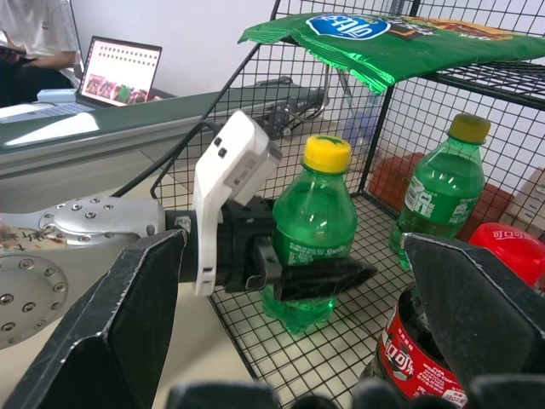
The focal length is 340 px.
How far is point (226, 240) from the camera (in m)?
0.207
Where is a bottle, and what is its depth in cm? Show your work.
Pixel: (445, 187)
Edge pixels: (412, 176), (472, 208)
Size in pixels = √((472 - 412)² + (208 - 176)²) = 68 px
Real size ≈ 5.9 cm
Depth = focal length · real size / size in pixels = 340 · 5.9 / 68 = 29.5 cm
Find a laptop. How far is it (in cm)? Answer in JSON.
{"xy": [120, 72], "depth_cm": 98.0}
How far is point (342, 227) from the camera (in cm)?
22.7
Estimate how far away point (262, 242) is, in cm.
21.2
